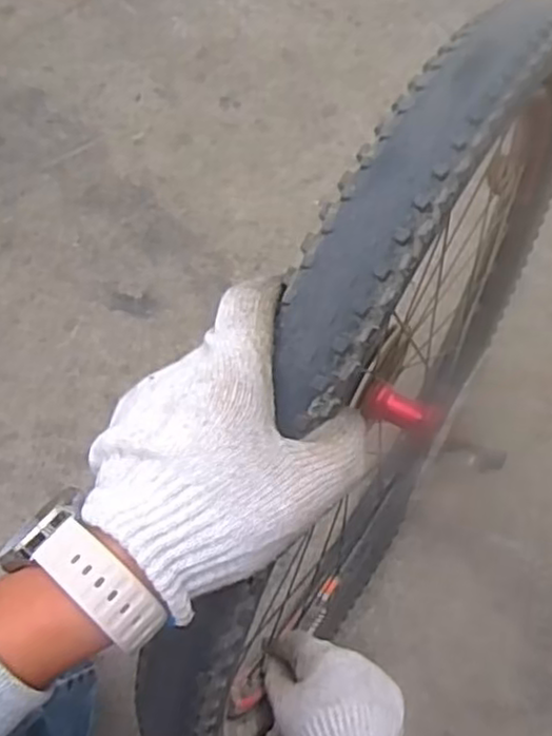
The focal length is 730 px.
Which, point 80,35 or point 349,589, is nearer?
point 349,589

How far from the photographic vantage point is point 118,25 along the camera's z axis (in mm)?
1483

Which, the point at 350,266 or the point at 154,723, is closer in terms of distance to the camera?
the point at 350,266

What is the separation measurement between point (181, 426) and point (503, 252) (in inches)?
25.31

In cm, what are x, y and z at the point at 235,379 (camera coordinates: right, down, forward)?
(-1.8, 0.5, 31.8)

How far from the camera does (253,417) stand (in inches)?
12.45

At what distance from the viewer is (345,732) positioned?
573 millimetres

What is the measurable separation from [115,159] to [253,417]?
107.1 cm

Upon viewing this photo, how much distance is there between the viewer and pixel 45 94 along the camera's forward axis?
1.39 meters

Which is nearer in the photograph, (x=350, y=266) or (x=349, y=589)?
(x=350, y=266)

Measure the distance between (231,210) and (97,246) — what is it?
229 millimetres

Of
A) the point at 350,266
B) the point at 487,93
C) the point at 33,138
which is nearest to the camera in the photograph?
the point at 350,266

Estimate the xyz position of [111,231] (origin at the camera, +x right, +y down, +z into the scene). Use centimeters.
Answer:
(-27.1, -22.4, 119.1)

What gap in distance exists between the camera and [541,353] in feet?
3.42

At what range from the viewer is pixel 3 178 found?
4.140 feet

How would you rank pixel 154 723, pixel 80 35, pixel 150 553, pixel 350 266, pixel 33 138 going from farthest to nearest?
pixel 80 35 → pixel 33 138 → pixel 154 723 → pixel 350 266 → pixel 150 553

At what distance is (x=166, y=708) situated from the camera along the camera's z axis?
1.347 feet

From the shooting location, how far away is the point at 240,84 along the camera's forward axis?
137.9 cm

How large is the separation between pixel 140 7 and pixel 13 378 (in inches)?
34.61

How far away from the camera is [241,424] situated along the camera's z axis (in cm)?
31.2

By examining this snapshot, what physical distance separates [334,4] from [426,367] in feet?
3.27

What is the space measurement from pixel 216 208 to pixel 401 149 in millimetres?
899

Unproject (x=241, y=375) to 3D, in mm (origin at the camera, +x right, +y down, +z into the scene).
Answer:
(-15, 3, 319)
